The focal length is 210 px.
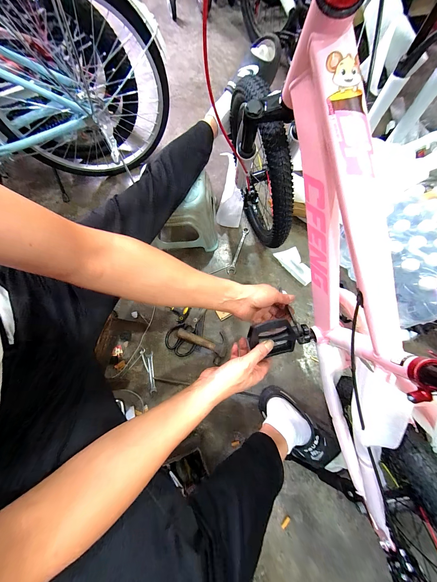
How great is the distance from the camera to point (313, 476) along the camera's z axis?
1.966 ft

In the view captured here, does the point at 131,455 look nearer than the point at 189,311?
Yes

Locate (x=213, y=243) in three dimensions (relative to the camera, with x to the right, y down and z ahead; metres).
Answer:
(-0.020, -0.185, 0.811)

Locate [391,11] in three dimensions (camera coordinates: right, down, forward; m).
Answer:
(0.556, -0.901, 0.666)

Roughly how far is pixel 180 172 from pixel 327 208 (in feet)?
1.414

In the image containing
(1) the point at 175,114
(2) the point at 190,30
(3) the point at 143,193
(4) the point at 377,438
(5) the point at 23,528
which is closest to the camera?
(5) the point at 23,528

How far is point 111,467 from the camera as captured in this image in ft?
0.821

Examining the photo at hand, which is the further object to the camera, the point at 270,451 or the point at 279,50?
the point at 279,50

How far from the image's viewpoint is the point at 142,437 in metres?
0.278

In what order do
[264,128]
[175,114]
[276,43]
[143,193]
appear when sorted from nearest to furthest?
[264,128] < [143,193] < [276,43] < [175,114]

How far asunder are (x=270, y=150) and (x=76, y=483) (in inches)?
24.76

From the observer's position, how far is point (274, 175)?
0.467 m

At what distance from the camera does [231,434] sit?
0.635m

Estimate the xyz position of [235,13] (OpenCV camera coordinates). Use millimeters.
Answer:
(113, -1825, 1357)

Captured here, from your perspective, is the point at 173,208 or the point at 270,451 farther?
the point at 173,208

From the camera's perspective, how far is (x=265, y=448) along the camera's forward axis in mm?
460

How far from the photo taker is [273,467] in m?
0.425

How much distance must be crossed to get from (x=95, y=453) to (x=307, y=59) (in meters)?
0.554

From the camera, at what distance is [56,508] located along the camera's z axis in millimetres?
217

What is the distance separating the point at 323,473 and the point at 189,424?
0.444 metres

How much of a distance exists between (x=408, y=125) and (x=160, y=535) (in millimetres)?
1362

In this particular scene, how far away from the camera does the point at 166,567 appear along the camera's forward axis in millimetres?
237
